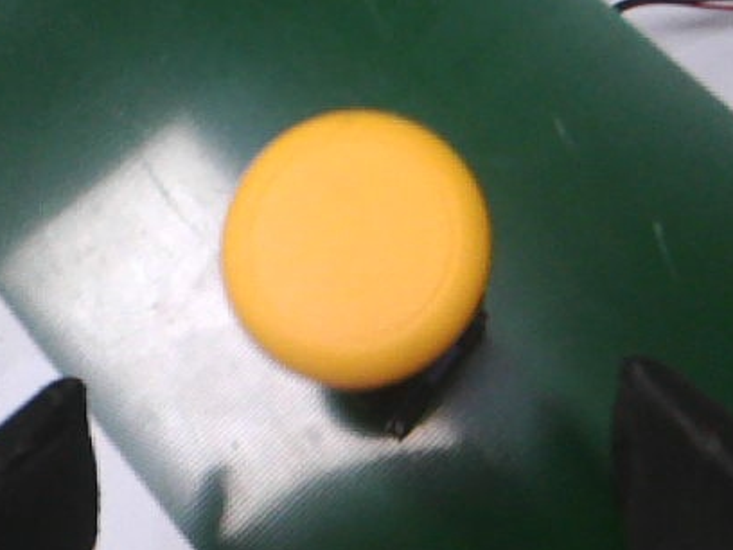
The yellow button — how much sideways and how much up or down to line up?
left: 0.1 centimetres and up: 2.3 centimetres

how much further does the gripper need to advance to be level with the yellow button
around 1.4 centimetres

